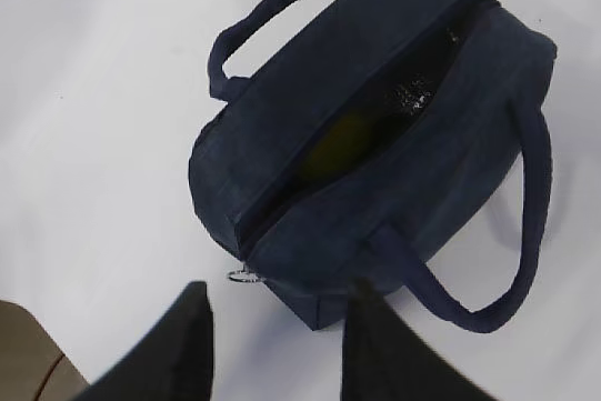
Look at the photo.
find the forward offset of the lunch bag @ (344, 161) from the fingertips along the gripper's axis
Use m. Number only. 0.179
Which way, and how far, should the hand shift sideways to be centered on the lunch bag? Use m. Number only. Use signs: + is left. -0.042
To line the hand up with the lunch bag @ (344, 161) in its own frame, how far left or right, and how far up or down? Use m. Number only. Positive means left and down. (-0.042, 0.029)
